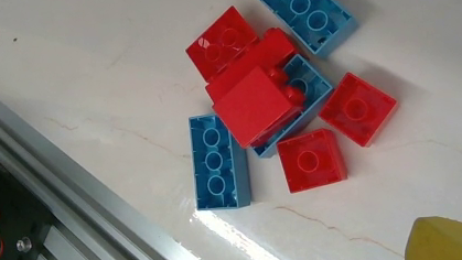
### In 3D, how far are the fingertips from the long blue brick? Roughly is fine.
8 inches

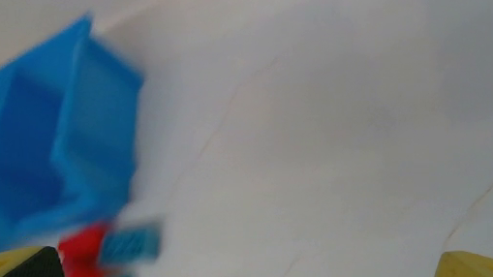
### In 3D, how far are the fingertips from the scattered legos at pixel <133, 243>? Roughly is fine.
13 inches

